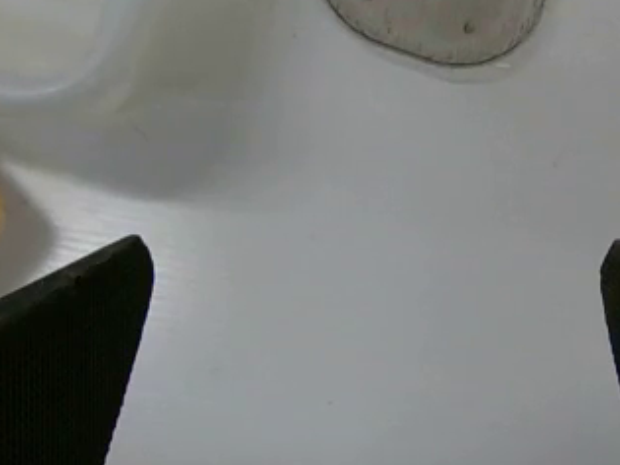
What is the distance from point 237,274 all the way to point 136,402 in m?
0.084

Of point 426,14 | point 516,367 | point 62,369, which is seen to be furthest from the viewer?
point 426,14

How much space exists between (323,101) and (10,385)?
1.203 feet

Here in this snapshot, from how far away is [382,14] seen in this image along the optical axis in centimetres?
46.2

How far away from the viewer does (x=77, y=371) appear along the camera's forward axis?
12.3 centimetres

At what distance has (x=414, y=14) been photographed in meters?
0.462

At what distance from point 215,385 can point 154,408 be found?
0.109 feet

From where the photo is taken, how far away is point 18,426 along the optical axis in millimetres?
107

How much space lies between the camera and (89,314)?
127mm

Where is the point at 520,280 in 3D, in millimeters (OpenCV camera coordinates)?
(121, 28, 439)

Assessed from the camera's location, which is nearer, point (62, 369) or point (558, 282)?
point (62, 369)

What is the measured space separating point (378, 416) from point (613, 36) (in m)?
0.271

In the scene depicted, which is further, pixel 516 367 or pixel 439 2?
pixel 439 2

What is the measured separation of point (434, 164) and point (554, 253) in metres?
0.087

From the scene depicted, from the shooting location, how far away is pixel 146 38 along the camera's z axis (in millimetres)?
460

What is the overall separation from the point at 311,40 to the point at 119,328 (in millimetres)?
348

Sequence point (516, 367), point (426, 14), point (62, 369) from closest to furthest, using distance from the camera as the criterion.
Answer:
point (62, 369), point (516, 367), point (426, 14)

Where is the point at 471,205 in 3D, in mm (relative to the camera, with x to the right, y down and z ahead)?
(94, -15, 445)

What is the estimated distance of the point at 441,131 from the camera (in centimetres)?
45.1

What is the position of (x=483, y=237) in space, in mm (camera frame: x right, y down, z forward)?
(101, 3, 443)

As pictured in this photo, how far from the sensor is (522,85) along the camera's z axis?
1.494 ft

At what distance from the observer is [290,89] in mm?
455

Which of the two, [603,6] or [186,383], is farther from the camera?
[603,6]
